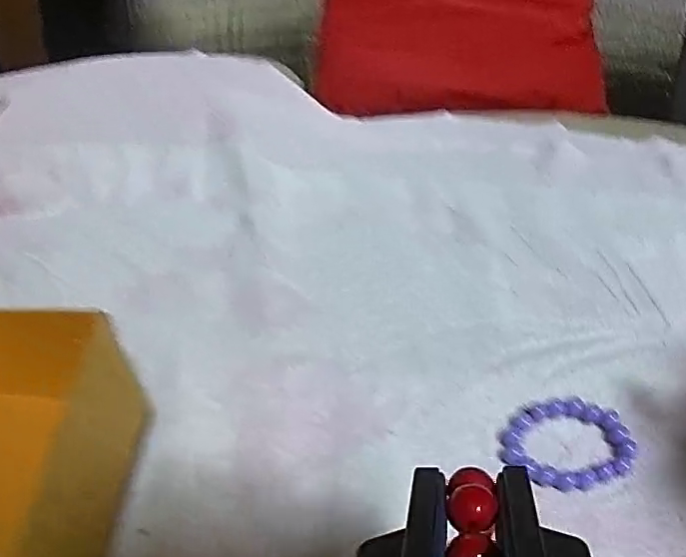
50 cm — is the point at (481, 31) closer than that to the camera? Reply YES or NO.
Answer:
NO
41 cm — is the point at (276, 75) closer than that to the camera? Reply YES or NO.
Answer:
NO
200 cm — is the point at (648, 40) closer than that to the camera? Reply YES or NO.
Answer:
YES
